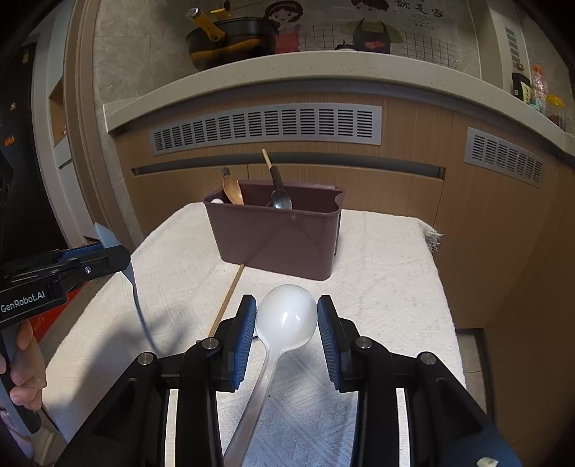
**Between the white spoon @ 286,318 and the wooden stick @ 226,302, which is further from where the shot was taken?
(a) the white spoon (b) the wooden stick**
b

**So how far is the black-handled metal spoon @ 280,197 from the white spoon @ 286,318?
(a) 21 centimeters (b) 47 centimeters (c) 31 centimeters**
a

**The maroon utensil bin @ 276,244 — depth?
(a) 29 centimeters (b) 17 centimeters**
a

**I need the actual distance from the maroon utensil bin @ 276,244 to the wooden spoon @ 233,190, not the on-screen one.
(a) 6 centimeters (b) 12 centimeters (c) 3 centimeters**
b

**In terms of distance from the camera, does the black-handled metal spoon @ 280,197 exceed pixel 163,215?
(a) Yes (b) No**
b

